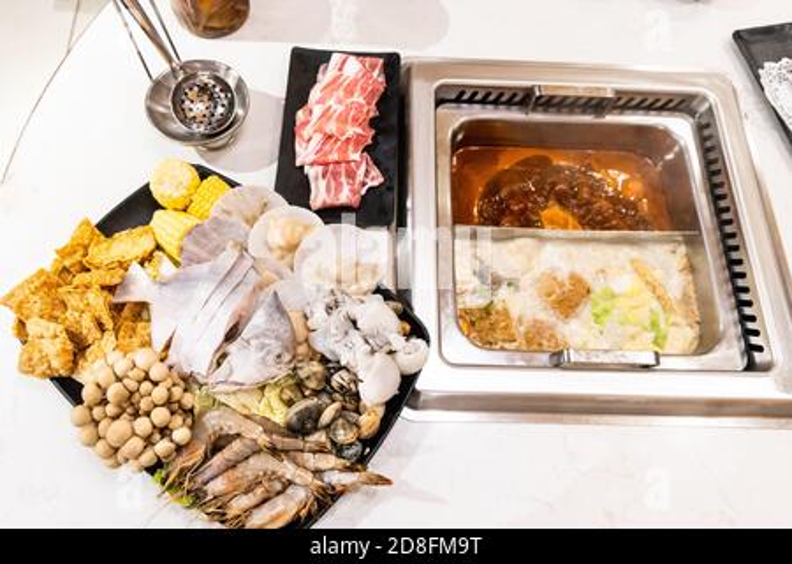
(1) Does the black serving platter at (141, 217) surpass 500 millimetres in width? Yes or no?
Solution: no
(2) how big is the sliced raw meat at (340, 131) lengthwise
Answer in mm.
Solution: 146 millimetres
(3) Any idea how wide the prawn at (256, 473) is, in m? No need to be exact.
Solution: 0.02 metres
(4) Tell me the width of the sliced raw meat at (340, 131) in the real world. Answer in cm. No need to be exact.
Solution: 7 centimetres
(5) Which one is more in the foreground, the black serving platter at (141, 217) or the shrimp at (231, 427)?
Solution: the shrimp
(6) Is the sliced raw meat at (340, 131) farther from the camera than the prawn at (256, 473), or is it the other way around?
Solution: the sliced raw meat
